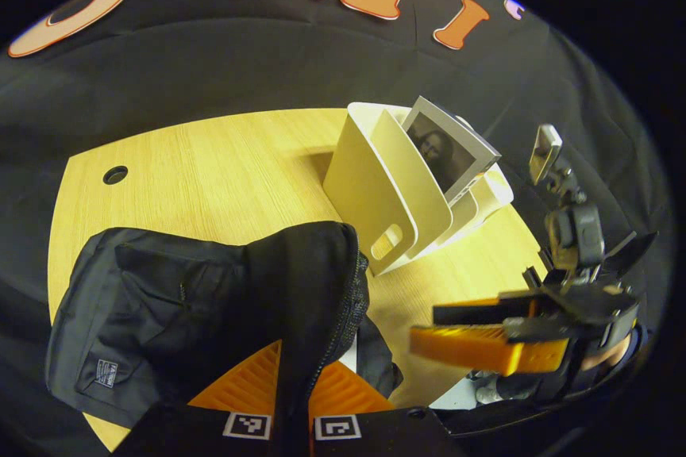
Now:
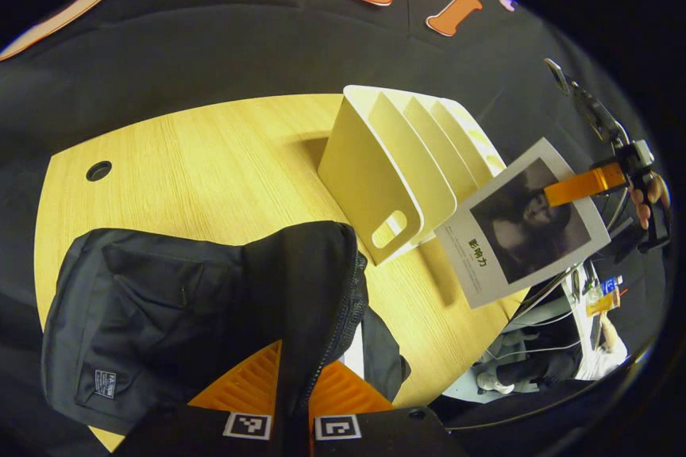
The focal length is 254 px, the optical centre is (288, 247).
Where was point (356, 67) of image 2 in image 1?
[365, 81]
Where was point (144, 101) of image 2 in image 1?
[160, 109]
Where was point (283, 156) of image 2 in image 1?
[290, 169]
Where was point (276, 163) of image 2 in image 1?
[283, 176]
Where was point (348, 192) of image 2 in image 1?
[350, 206]
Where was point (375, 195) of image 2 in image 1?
[375, 209]
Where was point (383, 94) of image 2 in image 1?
[386, 111]
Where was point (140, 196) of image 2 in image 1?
[153, 201]
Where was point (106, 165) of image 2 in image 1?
[122, 170]
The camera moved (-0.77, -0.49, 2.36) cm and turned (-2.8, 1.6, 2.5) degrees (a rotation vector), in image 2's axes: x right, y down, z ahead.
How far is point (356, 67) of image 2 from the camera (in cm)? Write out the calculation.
Same point in image 1: (365, 81)
Lens distortion: too large to triangulate
Depth ≈ 50.3 cm
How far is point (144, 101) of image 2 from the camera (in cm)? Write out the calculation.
Same point in image 1: (160, 109)
Lens distortion: too large to triangulate
Depth ≈ 38.5 cm
